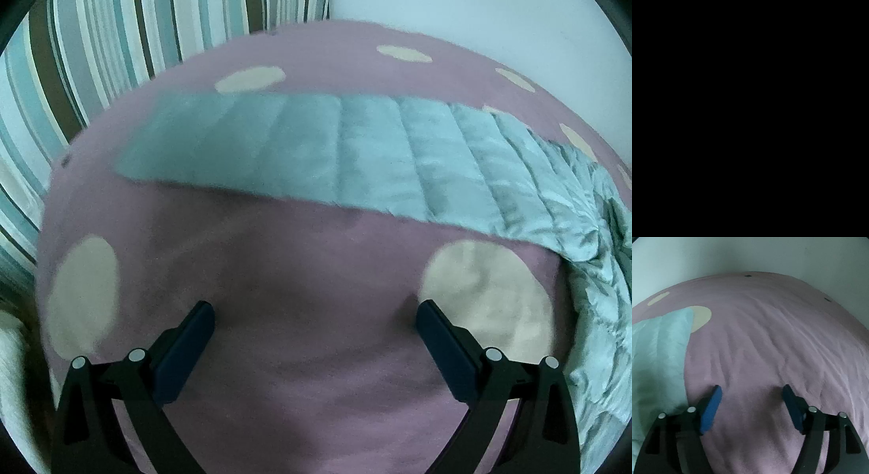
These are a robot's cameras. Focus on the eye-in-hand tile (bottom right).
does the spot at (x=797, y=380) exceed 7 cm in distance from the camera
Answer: Yep.
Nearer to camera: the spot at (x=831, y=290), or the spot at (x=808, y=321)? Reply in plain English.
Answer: The spot at (x=808, y=321), it seems.
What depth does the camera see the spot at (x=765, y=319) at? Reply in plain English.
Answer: Close to 22.8 cm.
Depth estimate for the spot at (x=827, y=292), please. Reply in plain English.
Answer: The spot at (x=827, y=292) sits about 43.2 cm away.
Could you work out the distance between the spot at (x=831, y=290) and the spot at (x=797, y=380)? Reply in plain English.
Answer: About 58.5 cm, straight-line.
